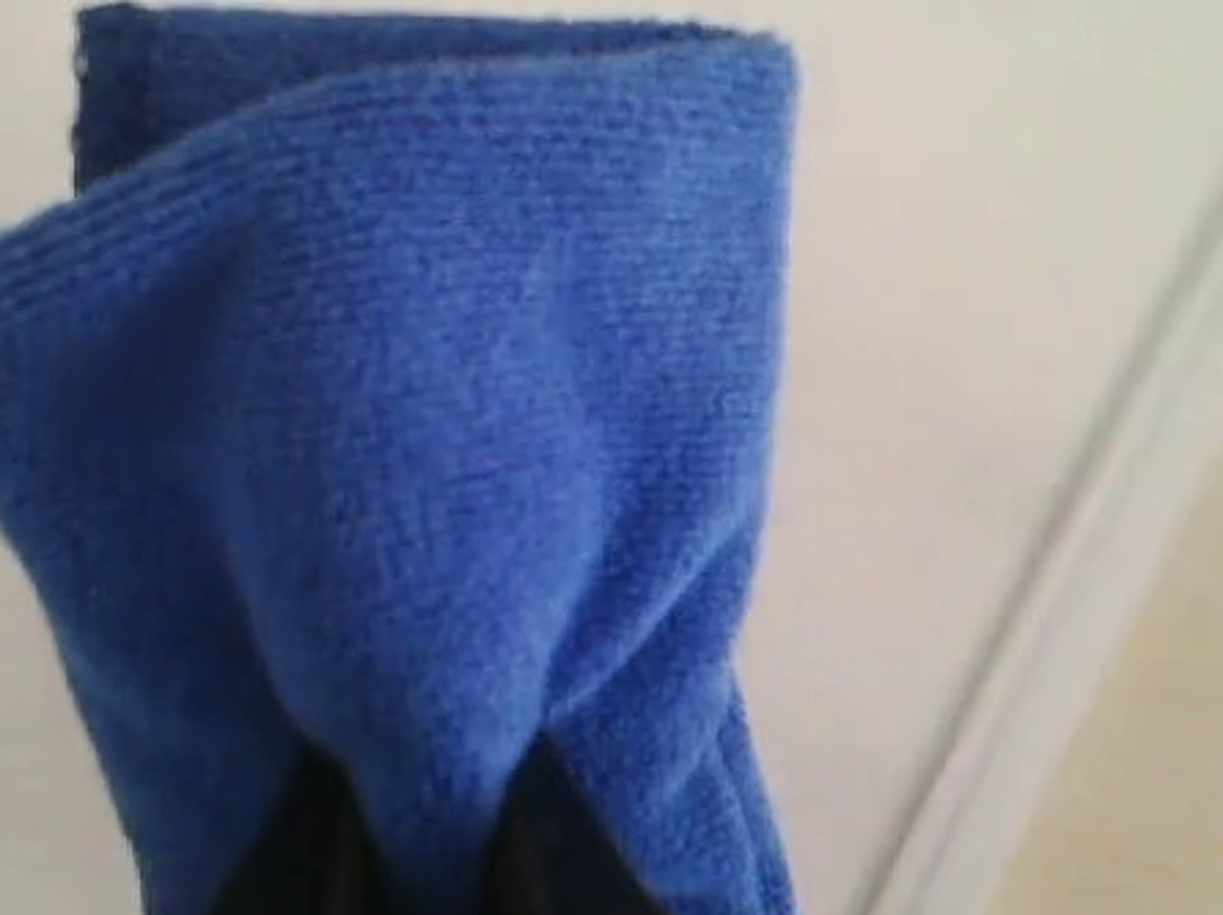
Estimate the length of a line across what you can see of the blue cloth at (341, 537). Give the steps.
True size ≈ 6.1 cm
Edges: (17, 552), (758, 520)
Size in pixels = √((758 − 17)² + (552 − 520)²) = 742 px
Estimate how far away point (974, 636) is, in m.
0.20
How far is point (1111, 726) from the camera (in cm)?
20.4
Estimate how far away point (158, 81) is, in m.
0.10
